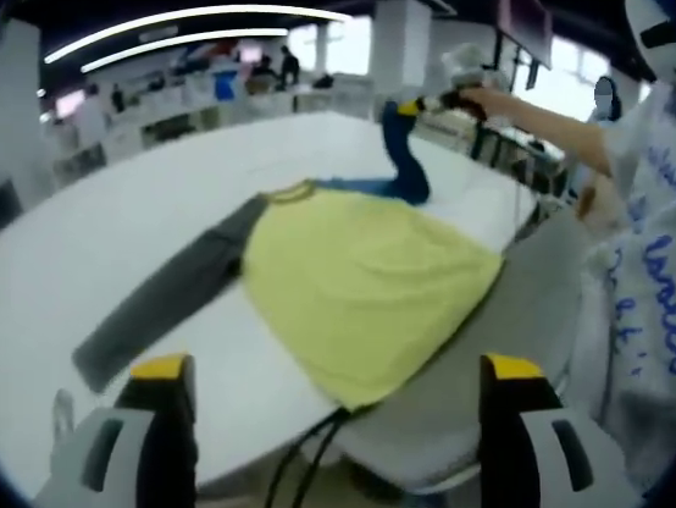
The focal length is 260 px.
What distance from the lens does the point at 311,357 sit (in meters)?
0.264

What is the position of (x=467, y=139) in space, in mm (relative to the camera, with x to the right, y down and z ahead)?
(1268, -1105, 2126)

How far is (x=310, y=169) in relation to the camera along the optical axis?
0.657 meters

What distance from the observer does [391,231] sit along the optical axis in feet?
1.477

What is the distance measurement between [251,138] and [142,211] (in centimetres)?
54.6

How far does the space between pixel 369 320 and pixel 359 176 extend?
429 mm

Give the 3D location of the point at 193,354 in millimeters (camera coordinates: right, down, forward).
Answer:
(-165, 116, 248)

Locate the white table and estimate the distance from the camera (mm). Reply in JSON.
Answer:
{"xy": [120, 221], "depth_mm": 434}

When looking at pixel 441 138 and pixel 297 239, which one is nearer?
pixel 297 239

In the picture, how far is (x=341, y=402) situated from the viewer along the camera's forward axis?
0.221 metres

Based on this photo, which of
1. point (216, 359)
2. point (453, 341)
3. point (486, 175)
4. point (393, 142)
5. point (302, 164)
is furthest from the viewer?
point (486, 175)

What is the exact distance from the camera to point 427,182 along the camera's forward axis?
531 millimetres

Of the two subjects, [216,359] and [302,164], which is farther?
[302,164]

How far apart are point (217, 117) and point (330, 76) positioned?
148.7 centimetres

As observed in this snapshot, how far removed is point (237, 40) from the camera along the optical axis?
12.594 feet

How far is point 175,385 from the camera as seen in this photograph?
72 mm

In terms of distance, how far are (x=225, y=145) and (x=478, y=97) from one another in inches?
31.87

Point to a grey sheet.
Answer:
(510, 319)

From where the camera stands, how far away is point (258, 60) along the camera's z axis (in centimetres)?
402.3
